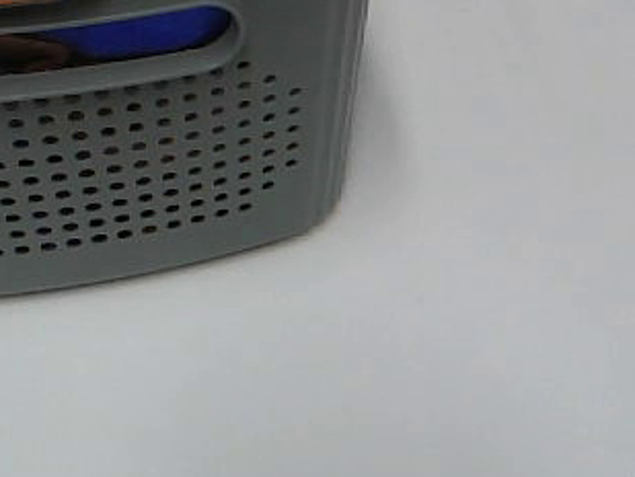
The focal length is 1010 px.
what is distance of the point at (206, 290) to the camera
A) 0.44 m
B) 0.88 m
A
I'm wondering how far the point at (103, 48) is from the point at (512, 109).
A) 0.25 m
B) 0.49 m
A
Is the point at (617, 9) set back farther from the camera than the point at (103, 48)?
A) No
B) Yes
B
